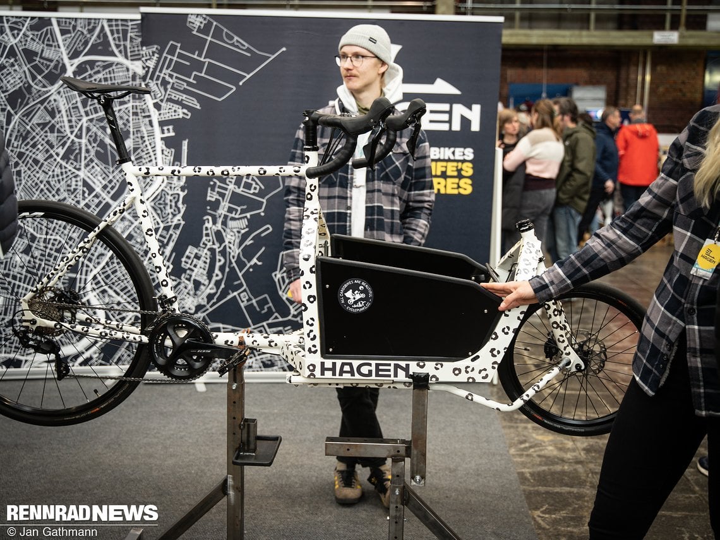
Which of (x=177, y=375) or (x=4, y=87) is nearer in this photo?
(x=177, y=375)

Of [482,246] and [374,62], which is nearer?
[374,62]

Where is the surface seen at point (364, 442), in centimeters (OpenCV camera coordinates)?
(2, 56, 236)

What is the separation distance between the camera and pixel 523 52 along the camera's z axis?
57.0ft

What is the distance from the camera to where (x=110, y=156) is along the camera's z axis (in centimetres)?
423

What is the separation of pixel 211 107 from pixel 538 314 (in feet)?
7.82

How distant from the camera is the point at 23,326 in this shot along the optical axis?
2.68 meters

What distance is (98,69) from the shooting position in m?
4.11

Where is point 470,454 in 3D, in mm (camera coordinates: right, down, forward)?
(541, 906, 3572)

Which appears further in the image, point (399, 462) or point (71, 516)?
point (71, 516)

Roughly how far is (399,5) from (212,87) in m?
1.66

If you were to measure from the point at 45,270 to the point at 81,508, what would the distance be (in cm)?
161

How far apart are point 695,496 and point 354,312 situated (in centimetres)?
197

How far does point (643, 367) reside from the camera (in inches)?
73.8

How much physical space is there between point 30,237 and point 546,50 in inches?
612

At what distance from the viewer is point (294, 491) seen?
3.16 metres

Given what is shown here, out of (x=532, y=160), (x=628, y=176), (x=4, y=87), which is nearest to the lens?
(x=4, y=87)

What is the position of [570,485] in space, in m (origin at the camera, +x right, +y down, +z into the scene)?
(0.95, 0.97, 3.27)

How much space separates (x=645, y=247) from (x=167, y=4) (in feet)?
33.0

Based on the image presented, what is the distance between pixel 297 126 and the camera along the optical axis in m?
4.21

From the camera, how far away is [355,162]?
8.34 ft

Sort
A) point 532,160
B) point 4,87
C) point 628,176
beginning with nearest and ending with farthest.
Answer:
point 4,87 → point 532,160 → point 628,176

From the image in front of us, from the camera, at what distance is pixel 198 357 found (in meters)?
2.42
